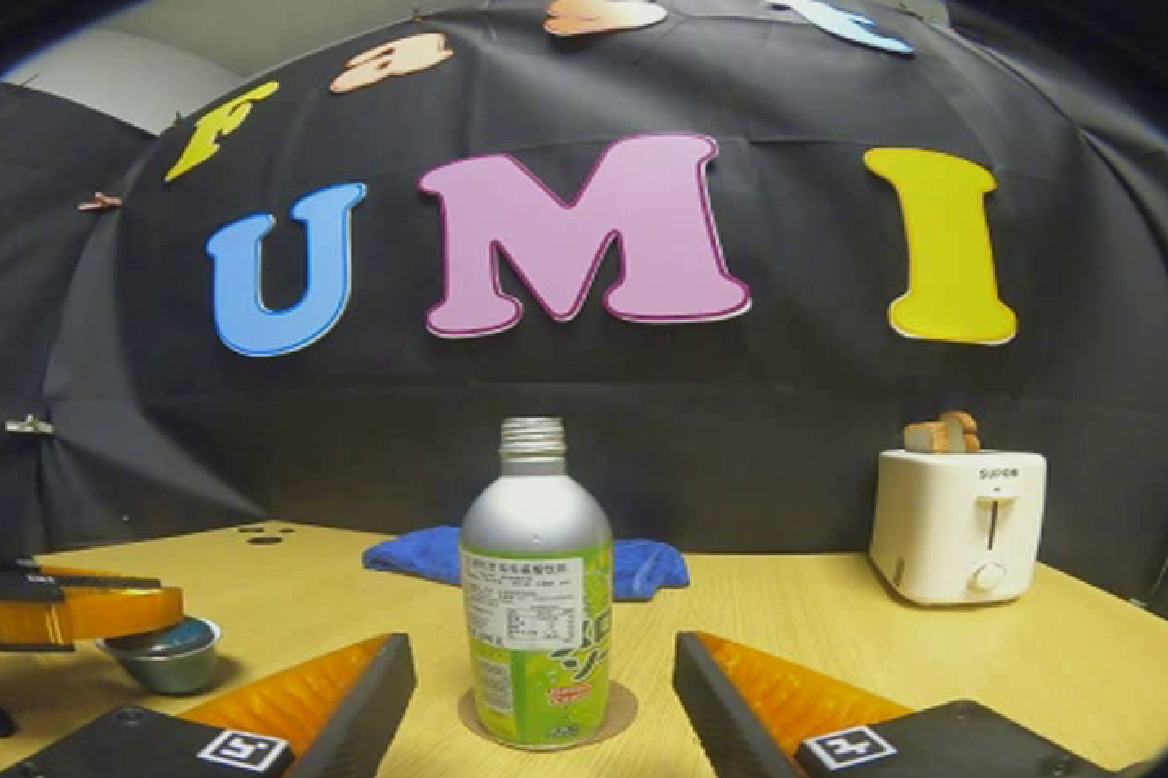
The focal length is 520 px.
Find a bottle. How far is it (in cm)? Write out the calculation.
Location: (535, 532)
Edges: (462, 583), (612, 583)
Size in pixels = 612 - 462 = 150 px
Real size ~ 7.0 cm
Depth = focal length * real size / size in pixels = 520 * 7.0 / 150 = 24.3 cm
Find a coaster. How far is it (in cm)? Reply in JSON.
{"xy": [623, 703], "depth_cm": 28.9}
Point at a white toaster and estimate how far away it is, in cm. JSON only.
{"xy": [956, 499], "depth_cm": 32.5}
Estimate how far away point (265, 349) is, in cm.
62.3
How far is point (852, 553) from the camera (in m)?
0.567
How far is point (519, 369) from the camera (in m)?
0.613
